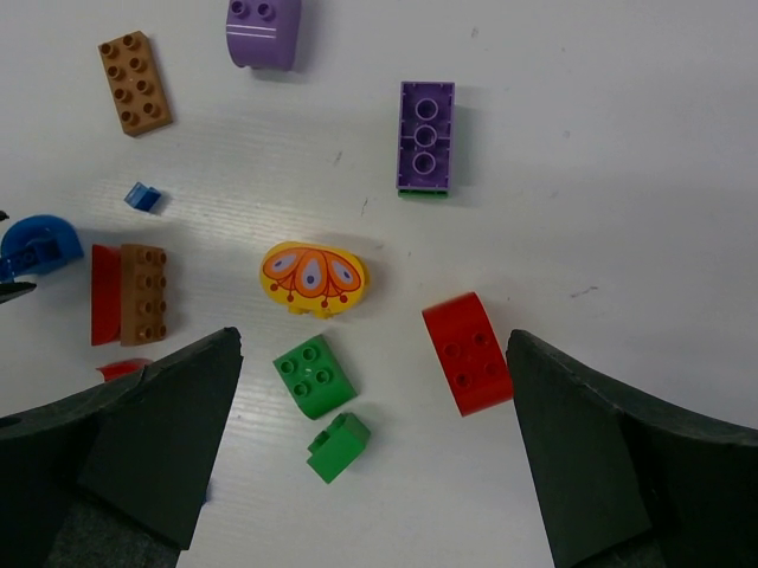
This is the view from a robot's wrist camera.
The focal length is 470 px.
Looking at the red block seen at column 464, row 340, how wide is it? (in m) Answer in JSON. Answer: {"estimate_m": 0.030}
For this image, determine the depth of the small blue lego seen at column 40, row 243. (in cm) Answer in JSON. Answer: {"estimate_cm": 30.0}
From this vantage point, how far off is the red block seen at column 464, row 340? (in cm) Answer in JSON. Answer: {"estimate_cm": 24.5}
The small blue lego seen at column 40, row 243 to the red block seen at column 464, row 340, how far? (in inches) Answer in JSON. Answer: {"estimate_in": 10.9}
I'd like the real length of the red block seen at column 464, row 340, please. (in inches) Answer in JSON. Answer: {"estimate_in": 2.4}
